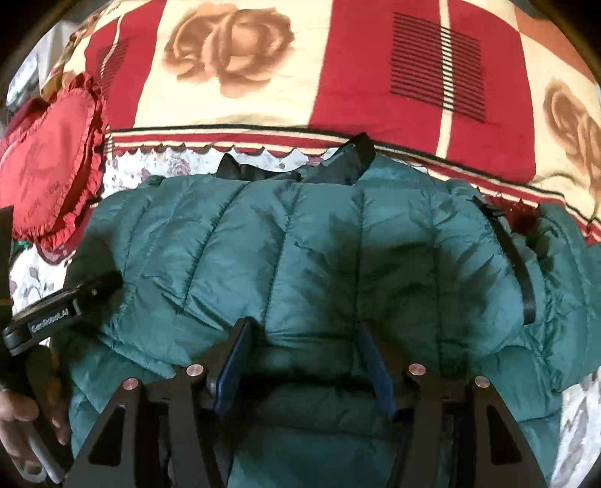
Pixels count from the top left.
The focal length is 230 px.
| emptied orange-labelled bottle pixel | no emptied orange-labelled bottle in view |
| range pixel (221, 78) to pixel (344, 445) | 348mm |
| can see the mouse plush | no |
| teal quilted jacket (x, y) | (300, 255) |
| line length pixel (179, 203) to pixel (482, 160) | 307mm |
